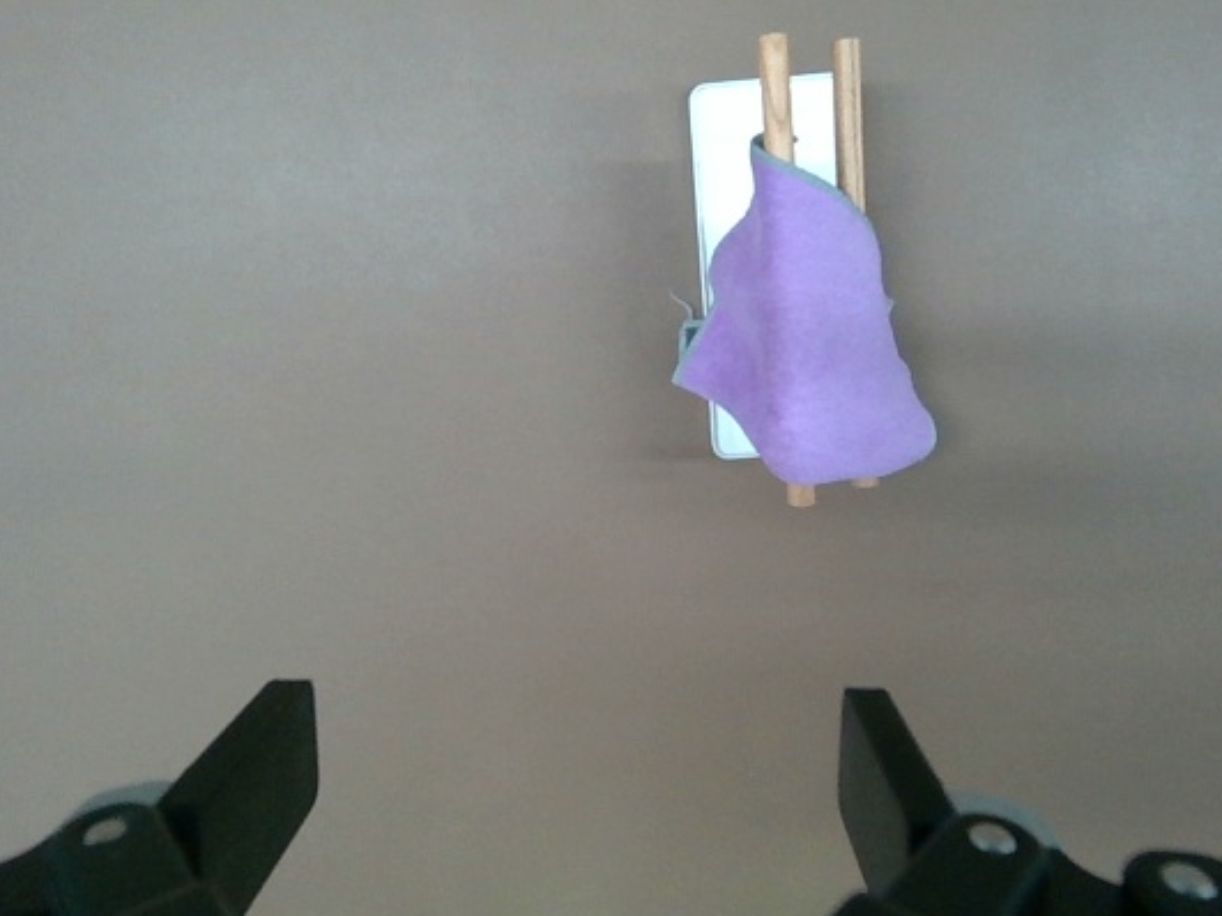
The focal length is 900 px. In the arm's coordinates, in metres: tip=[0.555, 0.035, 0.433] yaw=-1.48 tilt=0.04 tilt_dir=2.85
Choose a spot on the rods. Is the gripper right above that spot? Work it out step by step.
Rods: at (774, 81)
Spot straight below the gripper: (633, 411)
Gap right in the image ≈ 0.075 m
Gap up in the image ≈ 0.181 m
Image right, in the arm's axes = (cos(yaw), sin(yaw)) = (cos(-1.48), sin(-1.48)) = (0.091, -0.996)
Image up, in the arm's axes = (-sin(yaw), cos(yaw)) = (0.996, 0.091)
Move = gap right * image right + gap up * image up = 0.075 * (0.091, -0.996) + 0.181 * (0.996, 0.091) = (0.187, -0.058) m
New position = tip + move = (0.555, 0.035) + (0.187, -0.058) = (0.742, -0.023) m
Distance to move = sqrt(0.187^2 + (-0.058)^2) = 0.196 m
Lined up (within 0.02 m)? 0.196 >= 0.02, so no
